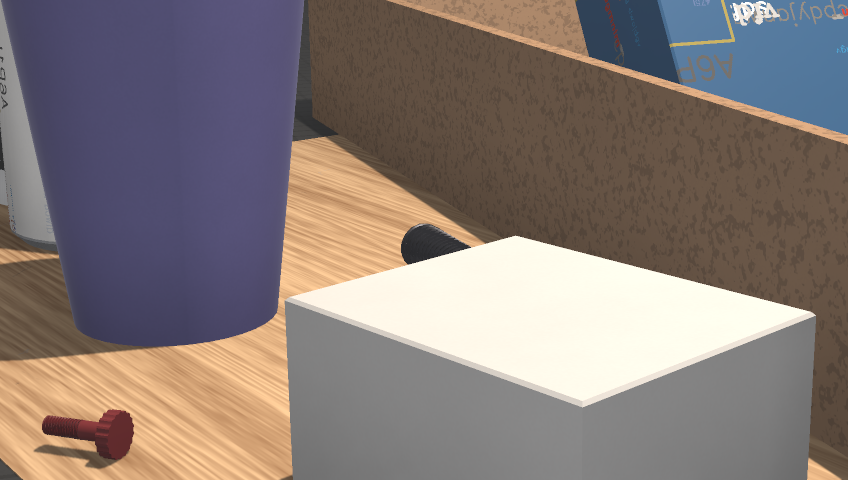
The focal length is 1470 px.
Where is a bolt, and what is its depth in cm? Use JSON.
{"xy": [102, 433], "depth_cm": 35.4}
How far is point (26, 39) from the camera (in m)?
0.417
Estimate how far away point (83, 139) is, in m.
0.417
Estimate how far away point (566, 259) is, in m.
0.355
